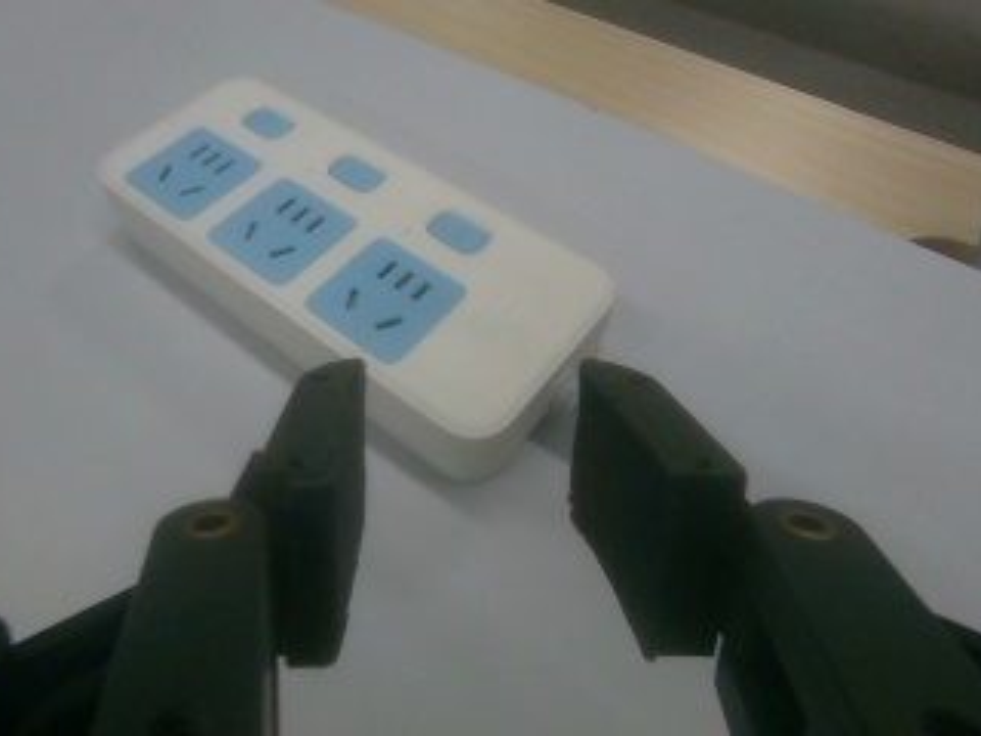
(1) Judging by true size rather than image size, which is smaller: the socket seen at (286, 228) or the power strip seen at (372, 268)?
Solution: socket
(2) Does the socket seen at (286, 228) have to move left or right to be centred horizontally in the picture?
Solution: right
